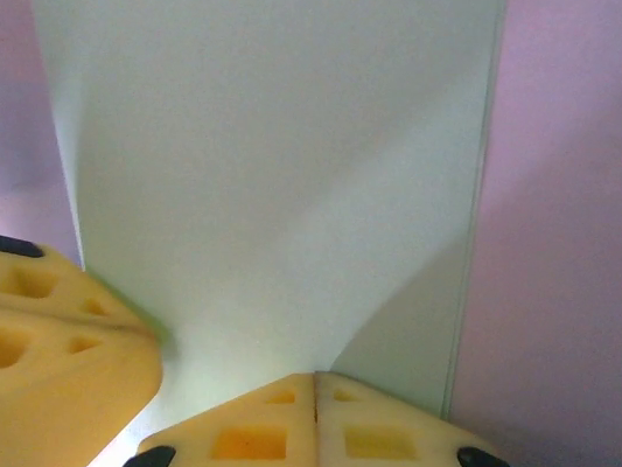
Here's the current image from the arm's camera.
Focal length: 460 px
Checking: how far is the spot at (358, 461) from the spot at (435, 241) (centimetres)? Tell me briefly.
They're about 3.3 cm apart.

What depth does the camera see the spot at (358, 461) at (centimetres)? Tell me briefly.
Close to 6.1 cm.

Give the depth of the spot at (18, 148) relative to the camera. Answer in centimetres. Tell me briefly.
Roughly 15.1 cm.

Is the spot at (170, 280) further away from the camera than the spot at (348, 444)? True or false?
true

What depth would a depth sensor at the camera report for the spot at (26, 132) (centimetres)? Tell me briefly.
About 14.3 cm from the camera.

